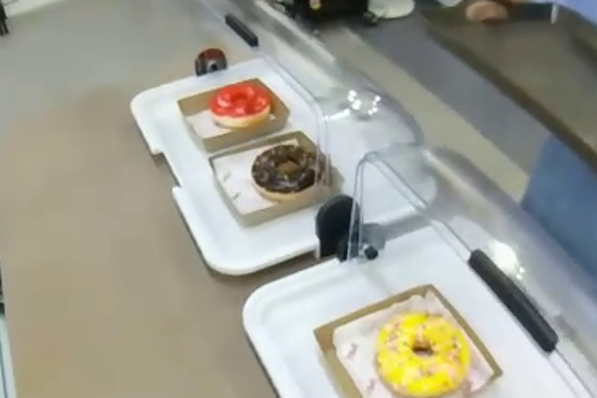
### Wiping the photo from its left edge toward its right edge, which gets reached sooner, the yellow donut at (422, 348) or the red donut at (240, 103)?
The red donut.

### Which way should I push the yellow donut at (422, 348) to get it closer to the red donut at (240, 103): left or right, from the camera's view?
Left.

